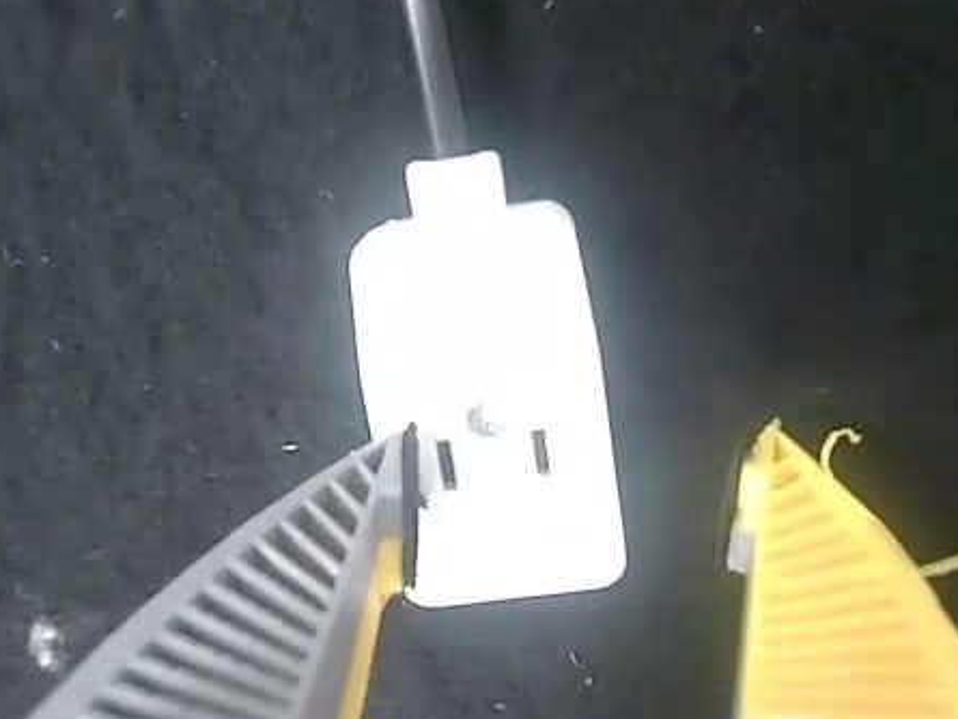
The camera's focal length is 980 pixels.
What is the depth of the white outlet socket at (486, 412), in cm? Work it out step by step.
Actual size ≈ 5.8 cm
Edges: (448, 159), (514, 597)
Size in the image = √((514 - 448)² + (597 - 159)²) = 443 px
Depth = focal length · actual size / size in the image = 980 · 5.8 / 443 = 12.8 cm
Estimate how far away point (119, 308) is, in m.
0.144
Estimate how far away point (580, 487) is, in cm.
12.6
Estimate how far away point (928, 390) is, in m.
0.142
